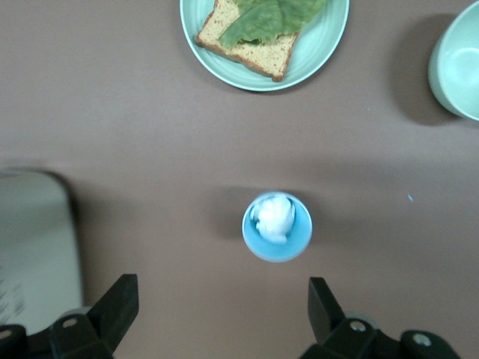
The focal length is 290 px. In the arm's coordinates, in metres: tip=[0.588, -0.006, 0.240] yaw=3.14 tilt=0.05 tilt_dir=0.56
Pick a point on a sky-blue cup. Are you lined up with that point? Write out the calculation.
Sky-blue cup: pixel (268, 250)
Where the gripper would land: (242, 207)
Gap right in the image ≈ 0.033 m
Gap up in the image ≈ -0.042 m
Image right, in the arm's axes = (cos(yaw), sin(yaw)) = (cos(3.14), sin(3.14)) = (-1.000, 0.002)
Image up, in the arm's axes = (-sin(yaw), cos(yaw)) = (-0.002, -1.000)
Move = gap right × image right + gap up × image up = 0.033 × (-1.000, 0.002) + (-0.042) × (-0.002, -1.000) = (-0.033, 0.042) m
New position = tip + move = (0.588, -0.006) + (-0.033, 0.042) = (0.555, 0.036) m
Distance to move = √((-0.033)² + 0.042²) = 0.053 m
Lined up (within 0.02 m)? 0.053 ≥ 0.02, so no
